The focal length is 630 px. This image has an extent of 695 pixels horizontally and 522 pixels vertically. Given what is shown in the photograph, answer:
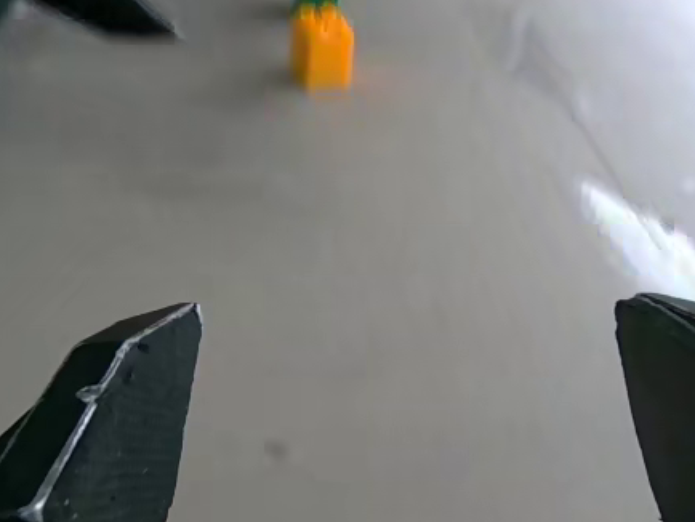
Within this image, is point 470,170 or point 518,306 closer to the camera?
point 518,306

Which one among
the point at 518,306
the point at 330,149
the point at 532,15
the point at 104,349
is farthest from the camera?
the point at 532,15

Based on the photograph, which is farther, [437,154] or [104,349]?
[437,154]

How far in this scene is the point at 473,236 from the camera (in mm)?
326

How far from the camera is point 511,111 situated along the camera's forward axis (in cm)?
42.6

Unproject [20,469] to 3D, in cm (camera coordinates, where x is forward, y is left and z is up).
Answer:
(6.1, 3.2, -2.0)

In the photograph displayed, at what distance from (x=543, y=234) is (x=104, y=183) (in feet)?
0.762

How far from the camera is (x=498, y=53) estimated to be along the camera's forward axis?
0.488 meters

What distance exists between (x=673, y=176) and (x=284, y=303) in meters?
0.266

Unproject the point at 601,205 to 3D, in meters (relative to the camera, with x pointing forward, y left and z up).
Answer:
(0.359, -0.146, 0.032)

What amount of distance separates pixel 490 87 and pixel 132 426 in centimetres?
41.9

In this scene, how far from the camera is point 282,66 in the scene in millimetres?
432

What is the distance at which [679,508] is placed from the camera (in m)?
0.081

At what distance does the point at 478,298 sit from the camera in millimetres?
294

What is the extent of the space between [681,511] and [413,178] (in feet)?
0.947

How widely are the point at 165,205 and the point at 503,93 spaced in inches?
9.96

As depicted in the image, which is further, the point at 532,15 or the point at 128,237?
the point at 532,15

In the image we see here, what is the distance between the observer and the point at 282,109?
0.394m

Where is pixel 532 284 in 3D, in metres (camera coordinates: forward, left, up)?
(0.306, -0.090, -0.011)

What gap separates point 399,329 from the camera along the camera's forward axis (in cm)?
27.7

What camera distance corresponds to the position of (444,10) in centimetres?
53.6

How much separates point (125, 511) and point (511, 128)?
38.0cm

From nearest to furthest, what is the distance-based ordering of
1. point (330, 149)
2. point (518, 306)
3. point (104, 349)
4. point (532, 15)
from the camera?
point (104, 349)
point (518, 306)
point (330, 149)
point (532, 15)
